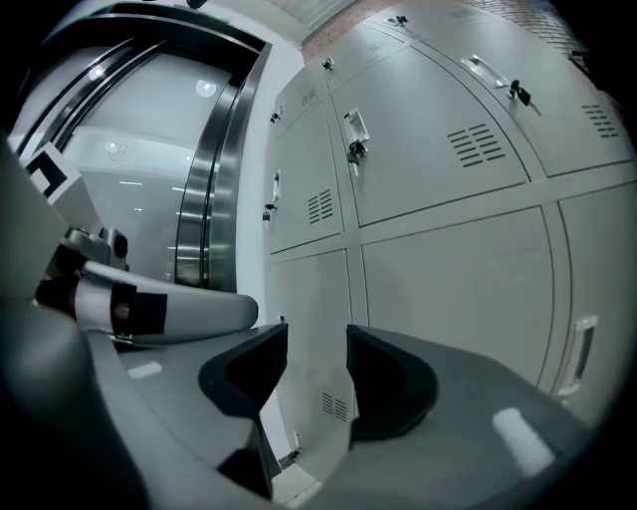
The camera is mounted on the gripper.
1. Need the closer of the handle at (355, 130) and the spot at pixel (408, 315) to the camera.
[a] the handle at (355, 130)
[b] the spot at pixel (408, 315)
b
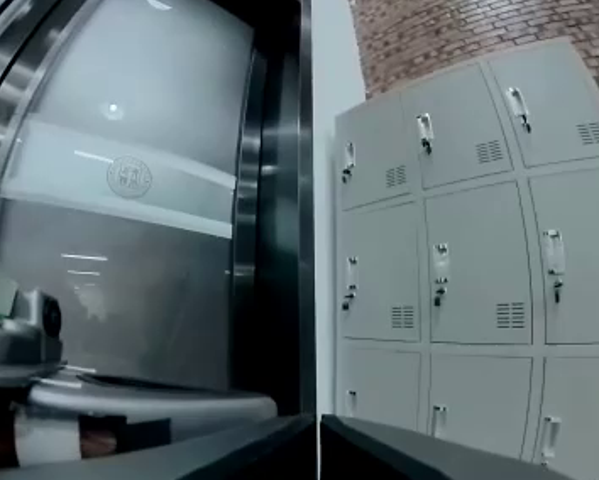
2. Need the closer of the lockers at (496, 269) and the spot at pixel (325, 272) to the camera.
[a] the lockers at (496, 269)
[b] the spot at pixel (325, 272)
a
